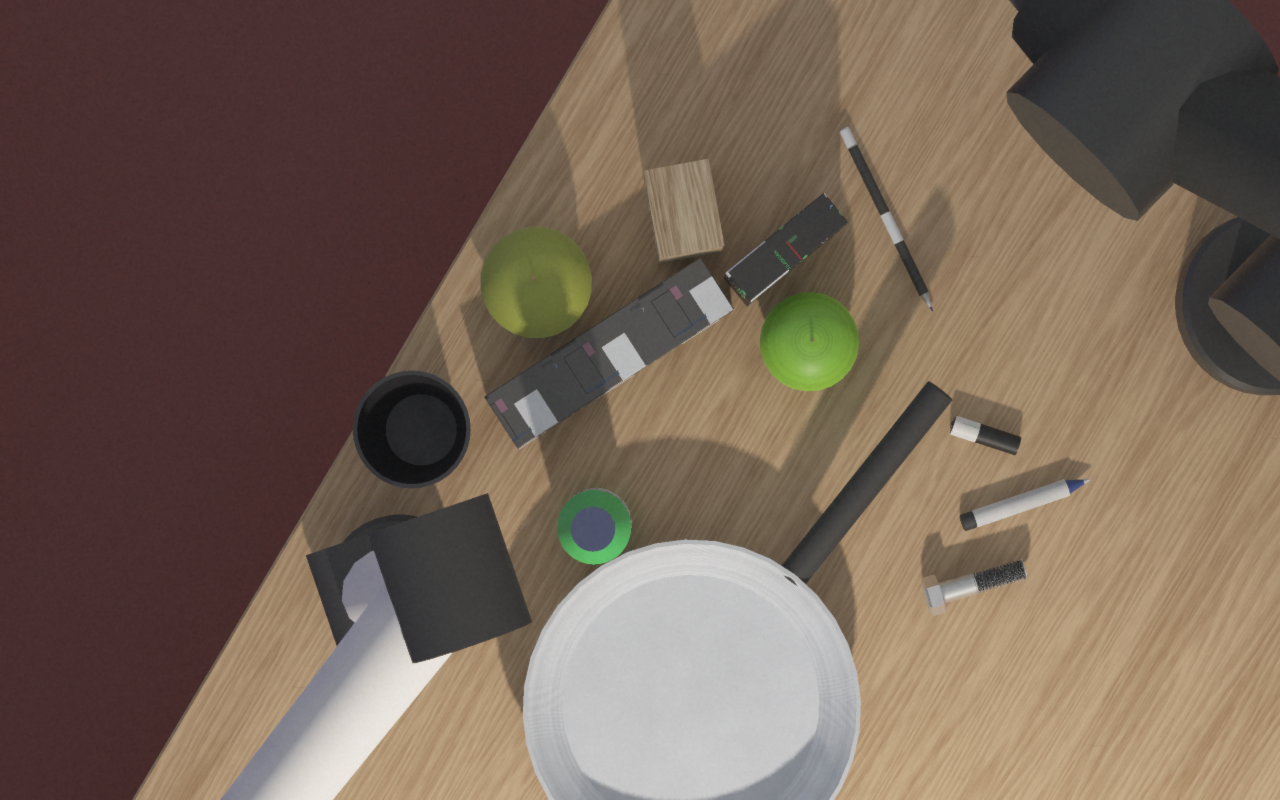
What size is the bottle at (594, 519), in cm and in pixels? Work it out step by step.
True size: about 5.1 cm
Edges: (594, 488), (594, 563)
Apparent size = 563 - 488 = 75 px
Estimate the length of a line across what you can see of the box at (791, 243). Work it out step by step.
True size: about 9.2 cm
Edges: (734, 291), (835, 208)
Apparent size = sqrt((835 - 734)^2 + (291 - 208)^2) = 131 px
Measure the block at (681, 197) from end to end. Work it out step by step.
True size: about 6.5 cm
Edges: (675, 165), (692, 256)
Apparent size = sqrt((692 - 675)^2 + (256 - 165)^2) = 93 px
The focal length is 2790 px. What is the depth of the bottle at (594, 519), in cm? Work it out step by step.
Distance = focal length * true size / apparent size = 2790 * 5.1 / 75 = 189.7 cm
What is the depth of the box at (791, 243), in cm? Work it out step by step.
Distance = focal length * true size / apparent size = 2790 * 9.2 / 131 = 195.9 cm
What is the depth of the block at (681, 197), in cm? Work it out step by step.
Distance = focal length * true size / apparent size = 2790 * 6.5 / 93 = 195.0 cm
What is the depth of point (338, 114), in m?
2.641
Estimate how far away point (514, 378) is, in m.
1.989
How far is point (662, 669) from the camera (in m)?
2.019
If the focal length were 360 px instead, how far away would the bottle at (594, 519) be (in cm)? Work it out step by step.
Distance = focal length * true size / apparent size = 360 * 5.1 / 75 = 24.5 cm
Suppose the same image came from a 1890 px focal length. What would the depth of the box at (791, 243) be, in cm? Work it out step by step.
Distance = focal length * true size / apparent size = 1890 * 9.2 / 131 = 132.7 cm
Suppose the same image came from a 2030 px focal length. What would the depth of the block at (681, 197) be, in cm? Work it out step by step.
Distance = focal length * true size / apparent size = 2030 * 6.5 / 93 = 141.9 cm
